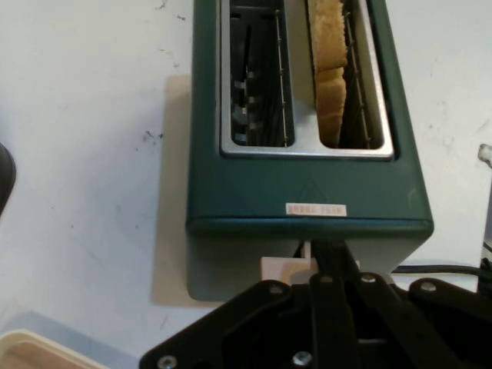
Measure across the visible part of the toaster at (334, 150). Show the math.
True size ≈ 12.1 cm
Edge pixels: (191, 150), (416, 150)
Size in pixels = 416 − 191 = 225 px
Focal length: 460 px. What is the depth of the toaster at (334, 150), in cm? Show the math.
Distance from the camera = focal length × true size ÷ size in pixels = 460 × 12.1 ÷ 225 = 24.7 cm
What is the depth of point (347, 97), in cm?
30.1
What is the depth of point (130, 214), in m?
0.39
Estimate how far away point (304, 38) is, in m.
0.28
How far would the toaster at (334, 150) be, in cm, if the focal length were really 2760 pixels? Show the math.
Distance from the camera = focal length × true size ÷ size in pixels = 2760 × 12.1 ÷ 225 = 148.4 cm
